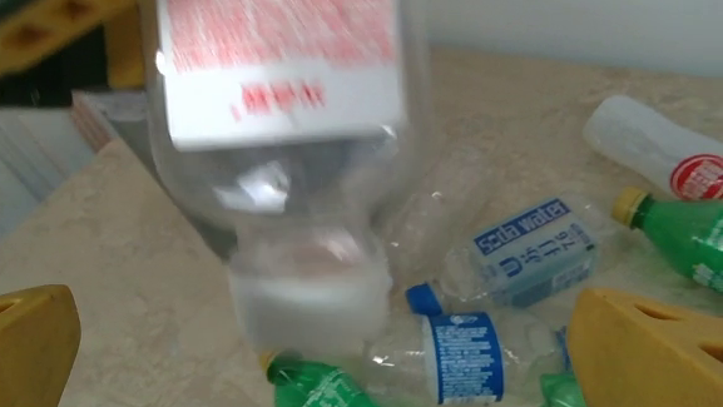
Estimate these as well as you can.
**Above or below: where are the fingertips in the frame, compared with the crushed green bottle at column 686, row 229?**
Below.

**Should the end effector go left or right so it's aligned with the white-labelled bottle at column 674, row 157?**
Right.

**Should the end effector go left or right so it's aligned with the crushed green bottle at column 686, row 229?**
Right.

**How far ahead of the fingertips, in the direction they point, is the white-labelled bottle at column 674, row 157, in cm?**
Approximately 28.2 cm.

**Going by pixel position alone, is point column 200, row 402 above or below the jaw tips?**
Below.

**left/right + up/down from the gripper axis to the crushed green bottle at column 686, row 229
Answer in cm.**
Right 25.7 cm / down 14.6 cm.

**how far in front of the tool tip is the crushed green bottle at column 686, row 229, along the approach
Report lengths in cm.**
Approximately 21.4 cm.

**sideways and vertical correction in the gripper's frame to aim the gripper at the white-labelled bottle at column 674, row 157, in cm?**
Right 28.5 cm / down 12.5 cm.

